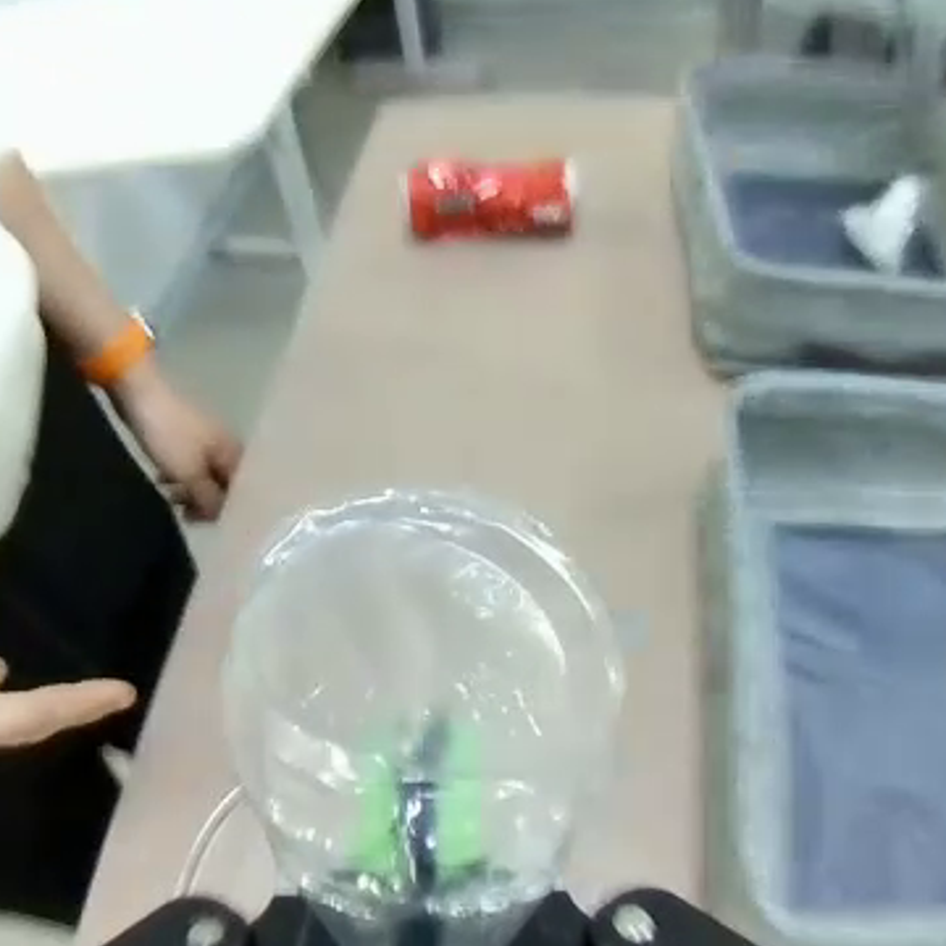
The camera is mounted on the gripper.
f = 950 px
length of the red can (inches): 4.8
